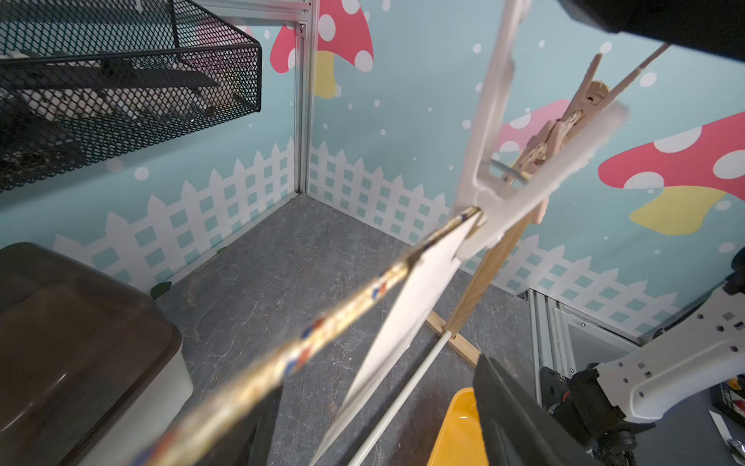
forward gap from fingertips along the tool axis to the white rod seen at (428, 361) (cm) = 26.1
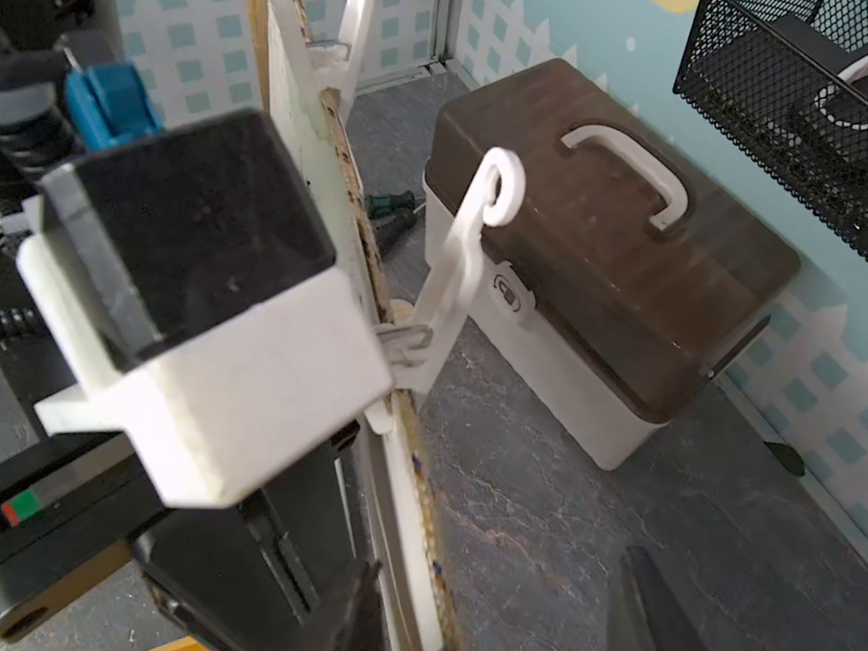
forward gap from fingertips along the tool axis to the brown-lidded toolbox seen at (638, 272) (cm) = 35.7
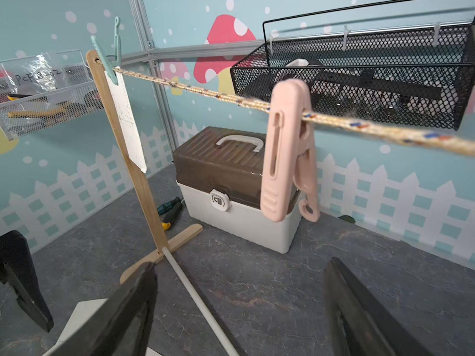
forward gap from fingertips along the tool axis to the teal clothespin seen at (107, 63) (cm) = 25.1
